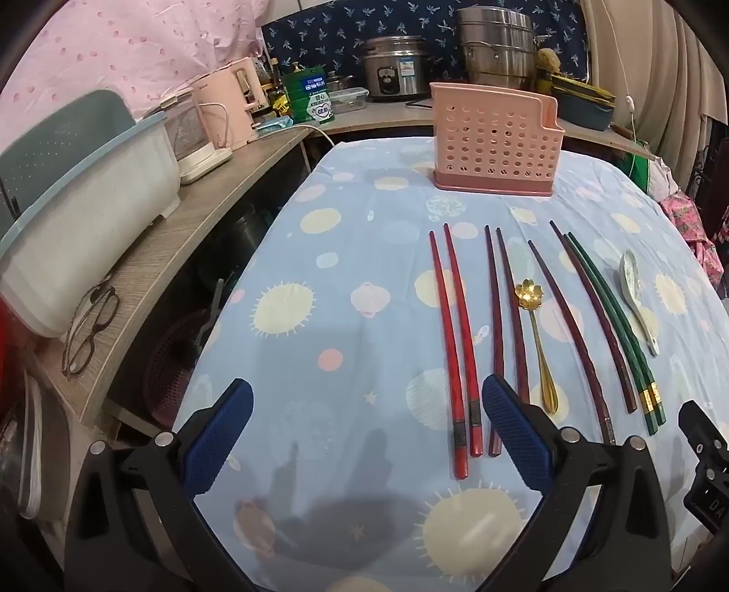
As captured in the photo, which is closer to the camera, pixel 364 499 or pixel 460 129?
pixel 364 499

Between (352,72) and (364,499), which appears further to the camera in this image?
(352,72)

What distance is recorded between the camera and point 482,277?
245mm

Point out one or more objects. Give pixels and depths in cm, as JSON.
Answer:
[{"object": "table", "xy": [347, 256], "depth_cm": 29.1}]

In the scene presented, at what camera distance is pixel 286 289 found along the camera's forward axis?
0.273 m

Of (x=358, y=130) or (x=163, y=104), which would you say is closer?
(x=163, y=104)

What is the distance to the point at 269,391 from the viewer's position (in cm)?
20.0

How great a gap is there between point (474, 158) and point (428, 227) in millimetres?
126

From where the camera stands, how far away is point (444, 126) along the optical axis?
0.294 metres

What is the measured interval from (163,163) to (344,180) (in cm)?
31.0

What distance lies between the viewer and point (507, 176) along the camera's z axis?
0.323 m

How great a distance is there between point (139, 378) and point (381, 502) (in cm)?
60.2

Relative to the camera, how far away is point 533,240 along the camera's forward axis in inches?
10.48

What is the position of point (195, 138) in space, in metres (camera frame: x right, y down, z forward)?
(-0.464, -0.430, 0.573)

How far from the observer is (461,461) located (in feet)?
0.480

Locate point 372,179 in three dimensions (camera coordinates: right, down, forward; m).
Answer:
(0.011, -0.175, 0.397)

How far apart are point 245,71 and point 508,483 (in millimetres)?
875

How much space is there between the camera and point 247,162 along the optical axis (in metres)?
0.487
